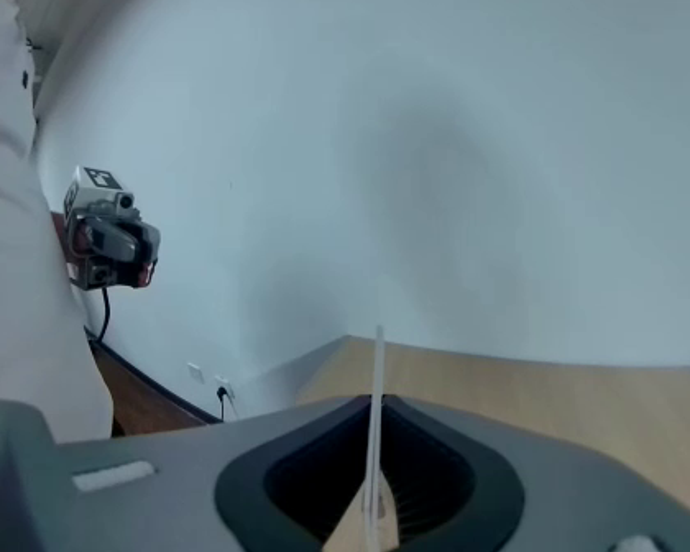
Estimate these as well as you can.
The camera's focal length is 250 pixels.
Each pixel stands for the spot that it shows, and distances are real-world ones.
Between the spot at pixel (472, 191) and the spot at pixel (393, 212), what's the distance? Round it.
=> 16cm
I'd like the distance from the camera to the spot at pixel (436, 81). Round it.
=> 38cm
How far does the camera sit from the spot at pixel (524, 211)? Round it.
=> 38cm
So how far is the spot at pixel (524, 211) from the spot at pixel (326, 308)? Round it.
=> 49cm
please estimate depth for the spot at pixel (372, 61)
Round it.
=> 41cm
